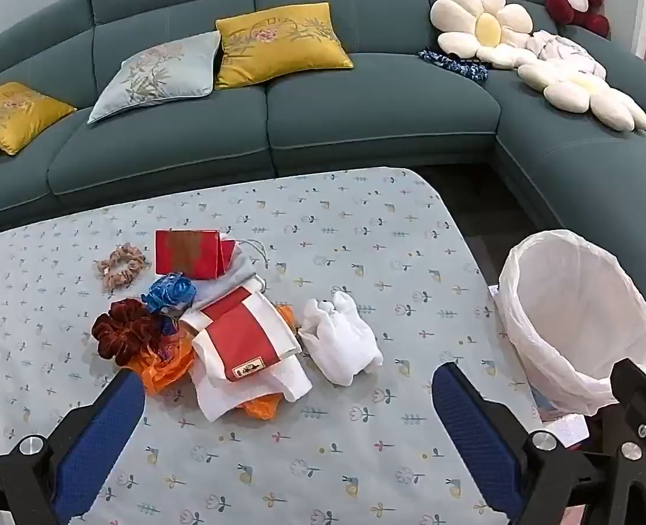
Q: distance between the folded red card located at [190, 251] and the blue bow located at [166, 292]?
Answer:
about 54 mm
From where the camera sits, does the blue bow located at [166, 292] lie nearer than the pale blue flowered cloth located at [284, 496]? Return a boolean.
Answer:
false
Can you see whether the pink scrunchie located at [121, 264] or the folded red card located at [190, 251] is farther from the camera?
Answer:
the pink scrunchie
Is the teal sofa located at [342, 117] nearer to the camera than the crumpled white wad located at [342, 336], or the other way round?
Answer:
the crumpled white wad
